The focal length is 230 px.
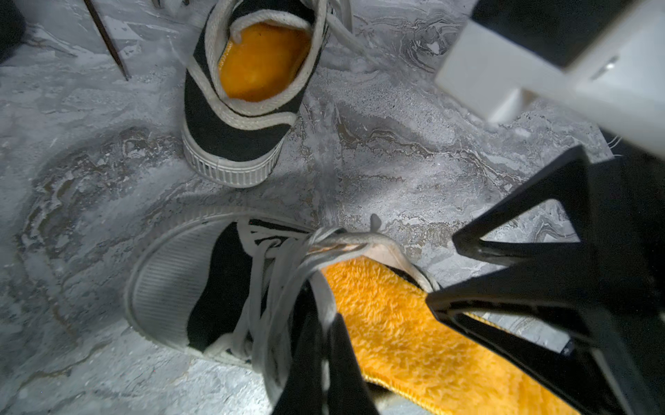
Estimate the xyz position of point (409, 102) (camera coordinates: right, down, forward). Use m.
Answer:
(0.101, -0.107, 0.283)

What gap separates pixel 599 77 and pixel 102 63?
29.6cm

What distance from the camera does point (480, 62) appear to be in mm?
82

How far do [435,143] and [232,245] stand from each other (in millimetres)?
249

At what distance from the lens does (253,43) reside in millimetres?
187

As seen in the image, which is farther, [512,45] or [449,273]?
[449,273]

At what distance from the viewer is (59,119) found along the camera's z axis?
0.172 meters

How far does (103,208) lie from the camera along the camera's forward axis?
0.558 feet

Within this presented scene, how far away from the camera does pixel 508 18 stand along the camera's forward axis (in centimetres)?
7.4

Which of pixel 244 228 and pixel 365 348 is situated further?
pixel 244 228

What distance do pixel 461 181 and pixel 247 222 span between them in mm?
252

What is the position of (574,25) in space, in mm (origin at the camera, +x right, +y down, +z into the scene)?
(70, -45, 66)

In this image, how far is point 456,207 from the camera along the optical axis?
27.4 centimetres

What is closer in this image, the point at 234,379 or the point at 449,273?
the point at 234,379

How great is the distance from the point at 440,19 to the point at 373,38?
0.127 metres

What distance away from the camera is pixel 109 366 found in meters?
0.155

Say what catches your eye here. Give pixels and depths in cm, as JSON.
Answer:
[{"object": "fitted insole", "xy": [263, 61], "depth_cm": 19.0}]

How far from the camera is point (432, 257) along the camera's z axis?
0.251 m
